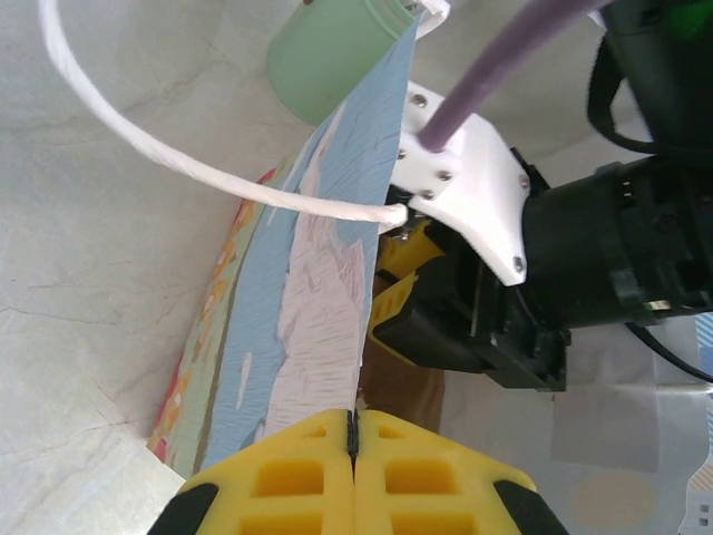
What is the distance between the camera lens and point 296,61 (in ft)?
1.211

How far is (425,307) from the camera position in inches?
7.13

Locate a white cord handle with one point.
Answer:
[167, 151]

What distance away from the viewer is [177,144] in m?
0.346

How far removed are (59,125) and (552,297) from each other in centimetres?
32.9

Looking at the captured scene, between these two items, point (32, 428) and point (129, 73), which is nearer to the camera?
point (32, 428)

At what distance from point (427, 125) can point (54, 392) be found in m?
0.284

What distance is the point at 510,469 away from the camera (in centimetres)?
6.5

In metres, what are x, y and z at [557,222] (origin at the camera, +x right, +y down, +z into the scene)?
(0.074, -0.017, 0.155)

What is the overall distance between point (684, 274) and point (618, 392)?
0.224 ft

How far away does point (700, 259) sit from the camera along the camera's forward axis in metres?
0.129

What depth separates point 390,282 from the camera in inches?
9.64

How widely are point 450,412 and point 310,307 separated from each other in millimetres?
149

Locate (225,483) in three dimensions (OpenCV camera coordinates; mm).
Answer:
(-18, 31, 62)

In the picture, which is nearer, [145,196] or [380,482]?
[380,482]

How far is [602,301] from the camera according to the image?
150 millimetres

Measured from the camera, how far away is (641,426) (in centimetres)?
17.0

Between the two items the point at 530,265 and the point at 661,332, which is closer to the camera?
the point at 530,265
